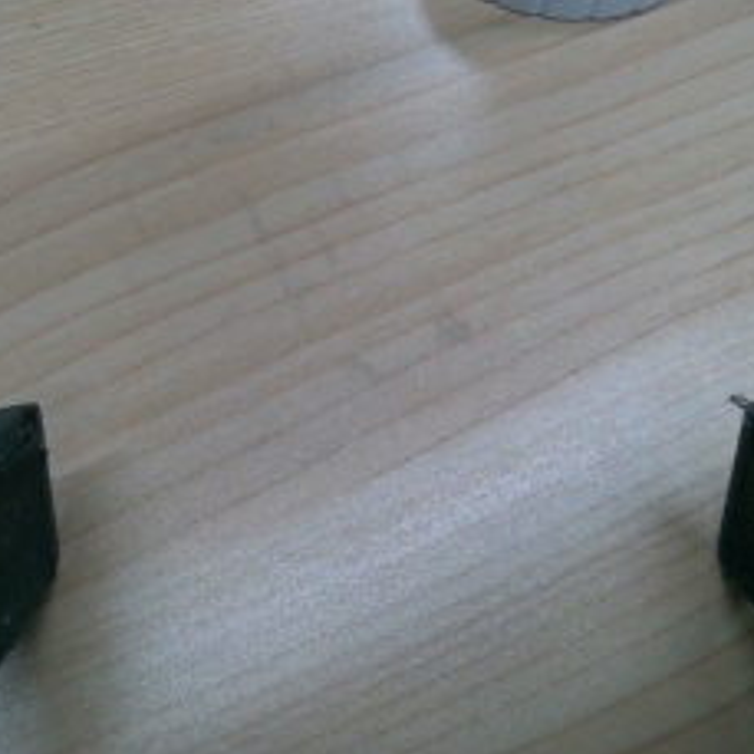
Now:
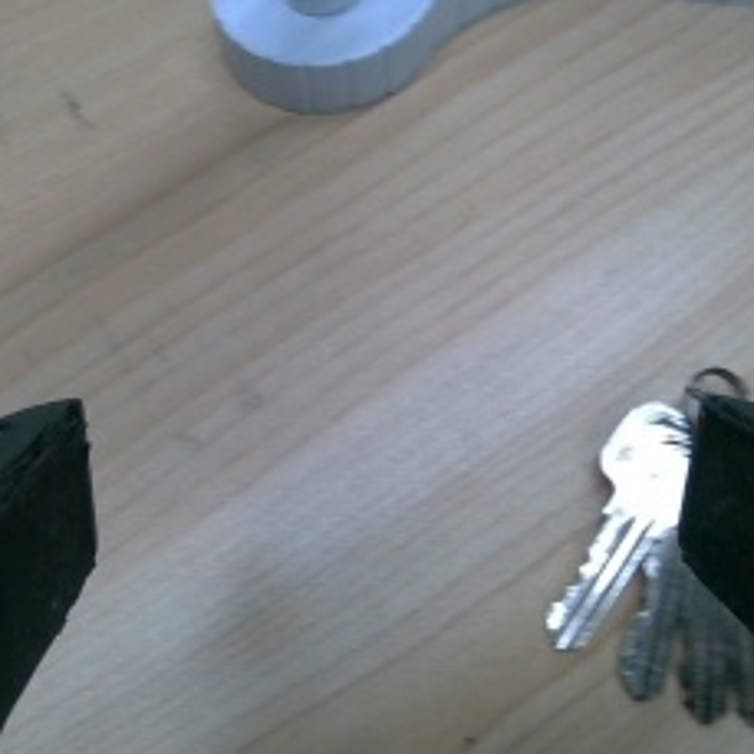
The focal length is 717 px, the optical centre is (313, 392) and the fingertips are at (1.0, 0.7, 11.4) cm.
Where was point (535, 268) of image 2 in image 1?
out of view
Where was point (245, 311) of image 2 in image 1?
[448, 219]
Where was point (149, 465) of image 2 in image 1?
[302, 392]
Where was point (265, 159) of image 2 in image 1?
[477, 55]
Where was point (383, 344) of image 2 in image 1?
[639, 287]
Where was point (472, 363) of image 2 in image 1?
out of view
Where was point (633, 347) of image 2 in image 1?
out of view
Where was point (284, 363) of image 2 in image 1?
[502, 290]
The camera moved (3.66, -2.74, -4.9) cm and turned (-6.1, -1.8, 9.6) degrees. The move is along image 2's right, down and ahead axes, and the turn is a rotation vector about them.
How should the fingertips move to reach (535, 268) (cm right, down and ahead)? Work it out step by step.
In image 1: out of view, so can't triangulate
Estimated depth ≈ 16.3 cm
Right of the camera = (x − centre x) × depth / focal length = (535 − 313) × 16.3 / 717 = 5.0 cm
Down from the camera = (y − centre y) × depth / focal length = (268 − 392) × 16.3 / 717 = -2.8 cm
From the fingertips = (right, down, depth) − fingertips = (5.0, -2.8, 16.3) − (1.0, 0.7, 11.4) = (4.0, -3.5, 4.9) cm
Between the fingers? no
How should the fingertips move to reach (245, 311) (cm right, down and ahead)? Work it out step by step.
In image 1: (448, 219)
Lens distortion: small
Without the rotation = (448, 219) rotated by (6.1, 1.8, -9.6) degrees = (438, 112)
Parallax in y = 112 − 311 = -199 px
Pixels from centre = 112 − 392 = -280 px
Depth = (focal length × move down − pixels from centre × move ahead) / parallax = (717 × (-2.74) − (-280) × (-4.9)) / (-199) = (-1964.58 − 1372) / (-199) = -3336.58 / (-199) = 16.8 cm
Right of the camera = (x − centre x) × depth / focal length = (245 − 313) × 16.8 / 717 = -1.6 cm
Down from the camera = (y − centre y) × depth / focal length = (311 − 392) × 16.8 / 717 = -1.9 cm
From the fingertips = (right, down, depth) − fingertips = (-1.6, -1.9, 16.8) − (1.0, 0.7, 11.4) = (-2.6, -2.6, 5.4) cm
Between the fingers? no
